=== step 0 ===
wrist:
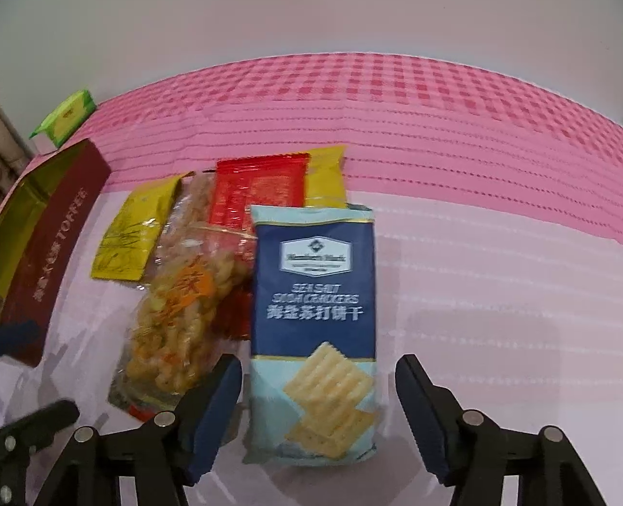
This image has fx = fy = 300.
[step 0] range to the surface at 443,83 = 288 mm.
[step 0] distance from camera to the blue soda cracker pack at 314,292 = 120 mm.
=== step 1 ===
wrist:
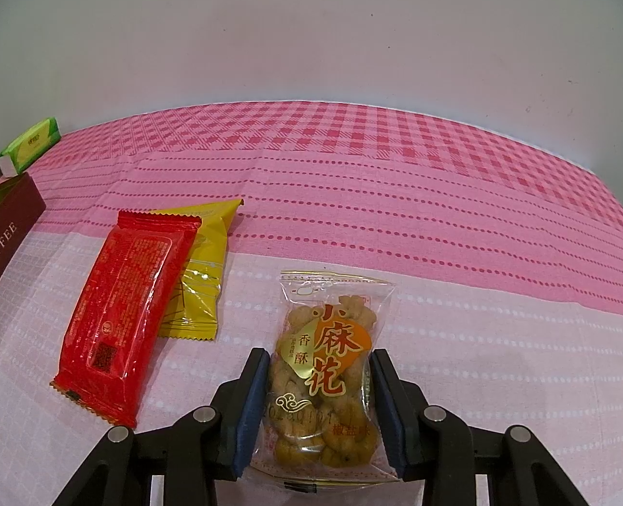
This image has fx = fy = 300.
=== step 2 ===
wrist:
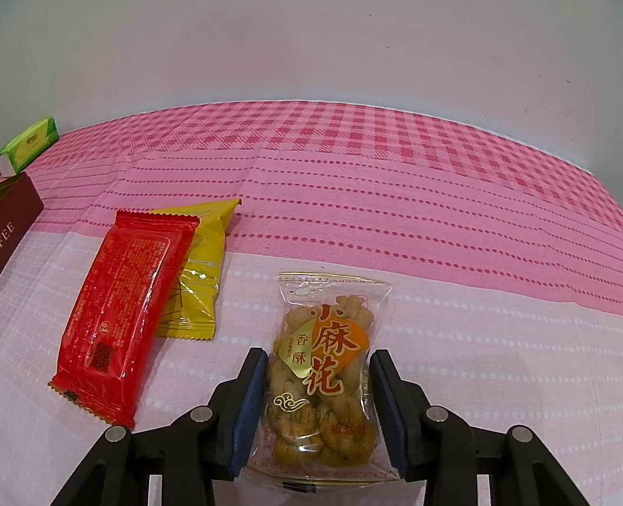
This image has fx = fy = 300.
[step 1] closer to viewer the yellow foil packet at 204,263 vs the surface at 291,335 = The surface at 291,335.
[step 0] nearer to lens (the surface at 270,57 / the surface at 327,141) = The surface at 327,141.
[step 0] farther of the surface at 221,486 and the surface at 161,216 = The surface at 161,216.
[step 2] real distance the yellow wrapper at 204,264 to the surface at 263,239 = 43 mm.
